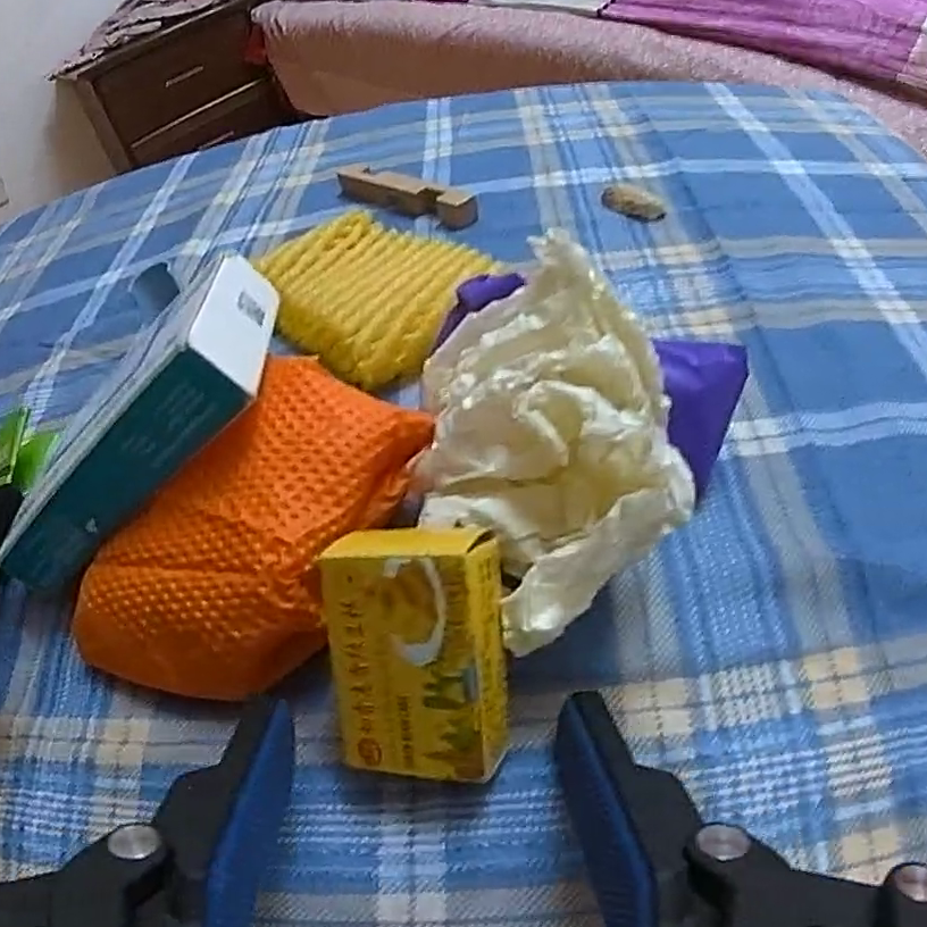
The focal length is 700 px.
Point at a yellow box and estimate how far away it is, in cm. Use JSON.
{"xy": [417, 656], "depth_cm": 11.2}
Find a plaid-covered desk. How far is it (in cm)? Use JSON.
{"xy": [871, 540], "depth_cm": 13.4}
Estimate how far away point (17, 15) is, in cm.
117.9
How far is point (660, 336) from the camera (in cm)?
18.7
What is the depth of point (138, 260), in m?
0.29
